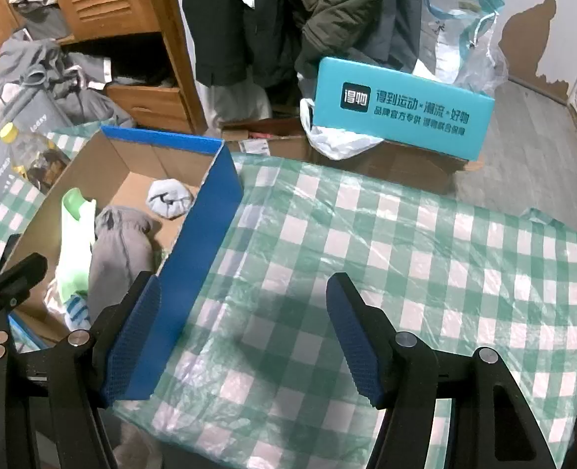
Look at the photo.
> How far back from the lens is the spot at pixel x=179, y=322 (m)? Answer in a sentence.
The camera sees the spot at pixel x=179, y=322 at a depth of 0.328 metres.
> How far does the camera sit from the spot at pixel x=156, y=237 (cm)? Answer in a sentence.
The distance from the camera to the spot at pixel x=156, y=237 is 40.7 centimetres.
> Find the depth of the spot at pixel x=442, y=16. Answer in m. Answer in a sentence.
Relative to the camera, the spot at pixel x=442, y=16 sits at a depth of 0.383 metres.
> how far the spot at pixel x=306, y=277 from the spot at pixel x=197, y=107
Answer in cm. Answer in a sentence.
The distance from the spot at pixel x=306, y=277 to the spot at pixel x=197, y=107 is 76.8 centimetres.
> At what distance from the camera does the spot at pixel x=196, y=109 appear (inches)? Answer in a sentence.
The spot at pixel x=196, y=109 lies at roughly 35.7 inches from the camera.
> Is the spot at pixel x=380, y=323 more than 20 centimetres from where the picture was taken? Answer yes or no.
no
